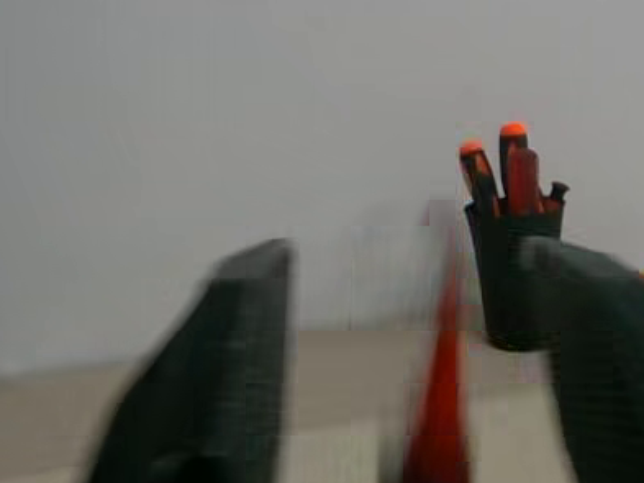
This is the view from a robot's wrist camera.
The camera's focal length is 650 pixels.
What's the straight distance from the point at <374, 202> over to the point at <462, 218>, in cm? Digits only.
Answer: 9.4
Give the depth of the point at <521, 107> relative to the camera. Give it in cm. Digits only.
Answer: 64.6
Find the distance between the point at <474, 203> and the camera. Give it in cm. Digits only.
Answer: 55.1
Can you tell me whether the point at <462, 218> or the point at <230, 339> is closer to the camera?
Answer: point at <230, 339>
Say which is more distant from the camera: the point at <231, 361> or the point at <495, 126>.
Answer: point at <495, 126>
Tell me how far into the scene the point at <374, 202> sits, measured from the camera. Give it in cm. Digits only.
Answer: 65.1
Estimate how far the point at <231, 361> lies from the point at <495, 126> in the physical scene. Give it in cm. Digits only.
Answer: 61.9
